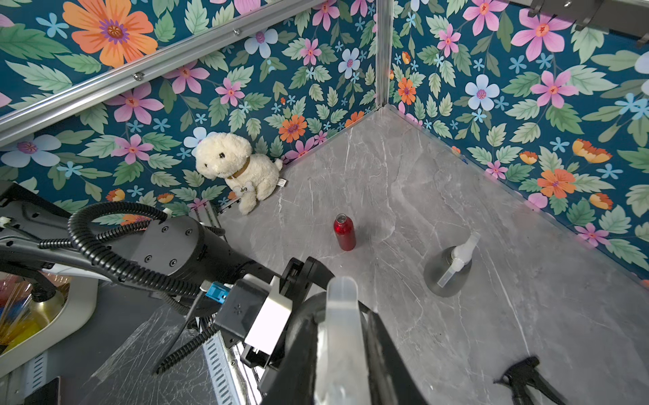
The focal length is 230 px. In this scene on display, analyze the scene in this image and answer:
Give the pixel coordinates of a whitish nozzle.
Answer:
(342, 316)

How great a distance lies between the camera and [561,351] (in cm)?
44.1

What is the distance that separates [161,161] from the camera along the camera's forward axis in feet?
1.939

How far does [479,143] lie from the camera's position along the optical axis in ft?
2.135

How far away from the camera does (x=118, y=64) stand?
1.425 ft

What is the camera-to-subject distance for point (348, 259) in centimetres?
58.8

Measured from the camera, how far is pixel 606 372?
417mm

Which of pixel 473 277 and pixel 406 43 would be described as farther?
pixel 406 43

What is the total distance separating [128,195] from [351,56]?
733mm

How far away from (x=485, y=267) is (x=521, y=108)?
0.351 metres

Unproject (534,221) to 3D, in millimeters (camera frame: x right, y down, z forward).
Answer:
(505, 57, 578)

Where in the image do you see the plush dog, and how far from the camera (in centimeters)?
[238, 168], 62.8 centimeters

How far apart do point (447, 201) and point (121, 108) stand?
0.805 m

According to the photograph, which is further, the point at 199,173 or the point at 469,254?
the point at 199,173

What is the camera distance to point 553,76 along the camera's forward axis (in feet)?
1.469

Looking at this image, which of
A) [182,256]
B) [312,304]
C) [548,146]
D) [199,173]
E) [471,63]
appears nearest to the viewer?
[312,304]

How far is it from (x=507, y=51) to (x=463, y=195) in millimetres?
326

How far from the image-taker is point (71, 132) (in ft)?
1.513

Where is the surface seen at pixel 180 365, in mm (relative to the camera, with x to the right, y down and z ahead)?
(-350, 354, 514)
